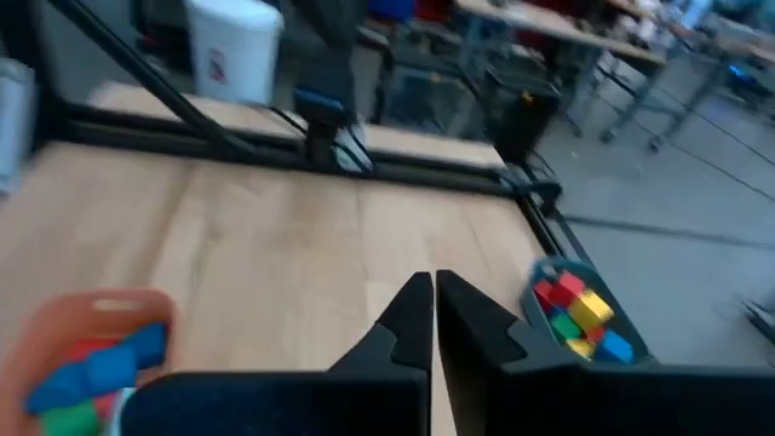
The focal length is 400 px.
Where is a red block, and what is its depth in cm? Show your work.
Position in the image: (569, 288)
Edge pixels: (557, 306), (575, 277)
Size in the image = √((575 − 557)² + (306 − 277)²) = 34 px
Real size ≈ 4.2 cm
Depth = focal length × real size / size in the image = 400 × 4.2 / 34 = 49.4 cm
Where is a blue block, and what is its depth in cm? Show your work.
Position in the image: (61, 393)
Edge pixels: (52, 374), (59, 407)
Size in the image = √((59 − 52)² + (407 − 374)²) = 34 px
Real size ≈ 2.5 cm
Depth = focal length × real size / size in the image = 400 × 2.5 / 34 = 29.4 cm
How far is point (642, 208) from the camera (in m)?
2.738
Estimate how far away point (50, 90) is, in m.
0.486
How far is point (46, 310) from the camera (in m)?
0.304
